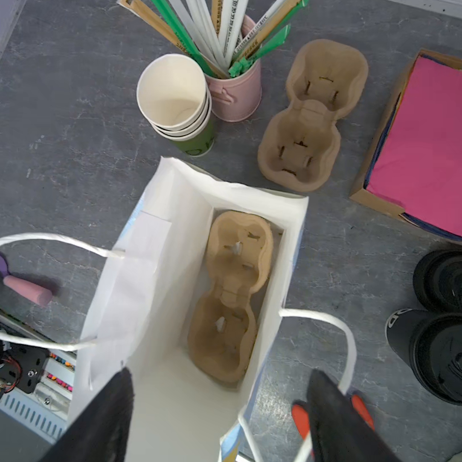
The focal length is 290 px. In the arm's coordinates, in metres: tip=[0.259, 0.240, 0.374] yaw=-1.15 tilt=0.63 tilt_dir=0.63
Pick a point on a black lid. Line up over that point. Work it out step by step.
Black lid: at (460, 362)
Going straight down, the gripper lands at: (251, 294)
Offset right in the picture ~ 0.213 m
Offset up in the picture ~ -0.054 m
Picture right, in the arm's axes = (cos(yaw), sin(yaw)) = (cos(-1.15), sin(-1.15)) = (0.408, -0.913)
Picture up, in the arm's axes = (-sin(yaw), cos(yaw)) = (0.913, 0.408)
Move = offset right * picture right + offset up * picture up = 0.213 * (0.408, -0.913) + (-0.054) * (0.913, 0.408) = (0.038, -0.217) m
Target = tip + move = (0.259, 0.240) + (0.038, -0.217) = (0.297, 0.023) m
Length of the move = sqrt(0.038**2 + (-0.217)**2) = 0.220 m
Lined up already (within 0.02 m)? 0.220 >= 0.02, so no
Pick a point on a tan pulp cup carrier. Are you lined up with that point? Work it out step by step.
Tan pulp cup carrier: at (297, 150)
Going straight down, the gripper lands at: (251, 294)
Offset right in the picture ~ 0.077 m
Offset up in the picture ~ 0.207 m
Picture right, in the arm's axes = (cos(yaw), sin(yaw)) = (cos(-1.15), sin(-1.15)) = (0.408, -0.913)
Picture up, in the arm's axes = (-sin(yaw), cos(yaw)) = (0.913, 0.408)
Move = offset right * picture right + offset up * picture up = 0.077 * (0.408, -0.913) + 0.207 * (0.913, 0.408) = (0.220, 0.014) m
Target = tip + move = (0.259, 0.240) + (0.220, 0.014) = (0.479, 0.254) m
Length of the move = sqrt(0.220**2 + 0.014**2) = 0.220 m
Lined up (within 0.02 m)? 0.220 >= 0.02, so no
